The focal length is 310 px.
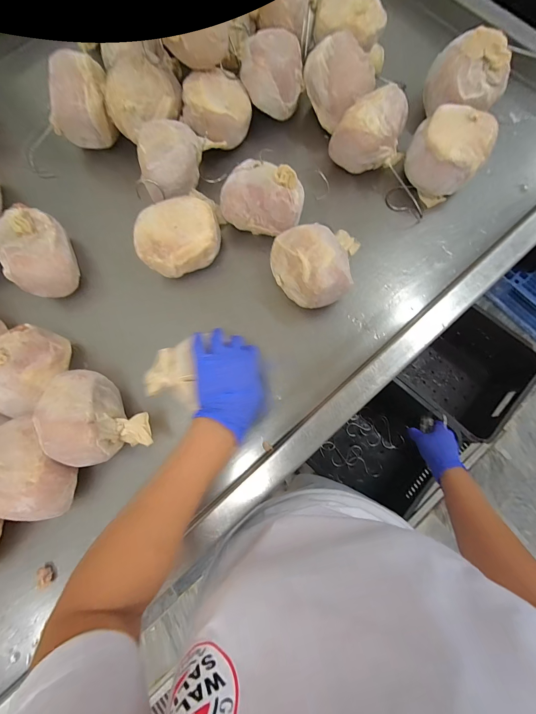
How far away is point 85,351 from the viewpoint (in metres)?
0.54

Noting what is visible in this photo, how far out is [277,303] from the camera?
541mm

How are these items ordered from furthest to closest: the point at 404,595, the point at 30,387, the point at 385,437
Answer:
the point at 385,437, the point at 30,387, the point at 404,595

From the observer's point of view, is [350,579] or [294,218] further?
[294,218]

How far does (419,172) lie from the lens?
517 millimetres

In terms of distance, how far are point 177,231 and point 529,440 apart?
1593 millimetres

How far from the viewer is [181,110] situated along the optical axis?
0.57m

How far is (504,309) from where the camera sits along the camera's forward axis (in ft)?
4.86

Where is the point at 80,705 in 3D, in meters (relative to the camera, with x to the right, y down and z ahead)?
(-0.123, 0.228, 0.205)

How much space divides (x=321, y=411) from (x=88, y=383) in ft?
1.05

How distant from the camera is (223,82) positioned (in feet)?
1.80

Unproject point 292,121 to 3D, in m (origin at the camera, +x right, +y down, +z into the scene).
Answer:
(0.046, -0.451, 0.600)

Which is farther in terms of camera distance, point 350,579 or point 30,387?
point 30,387

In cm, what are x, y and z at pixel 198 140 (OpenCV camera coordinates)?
(-11.7, -36.2, 52.4)

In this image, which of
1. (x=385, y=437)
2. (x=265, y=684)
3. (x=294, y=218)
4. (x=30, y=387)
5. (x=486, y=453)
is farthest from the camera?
(x=486, y=453)

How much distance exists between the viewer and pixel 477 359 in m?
1.09

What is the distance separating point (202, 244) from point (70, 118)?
0.34 meters

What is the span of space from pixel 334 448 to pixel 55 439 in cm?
90.2

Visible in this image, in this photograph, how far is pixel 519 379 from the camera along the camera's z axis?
98.2 cm

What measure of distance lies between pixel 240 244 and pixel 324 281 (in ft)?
0.71

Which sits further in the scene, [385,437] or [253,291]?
[385,437]

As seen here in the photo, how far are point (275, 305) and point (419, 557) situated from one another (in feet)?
1.30

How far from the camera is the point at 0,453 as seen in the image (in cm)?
40.3
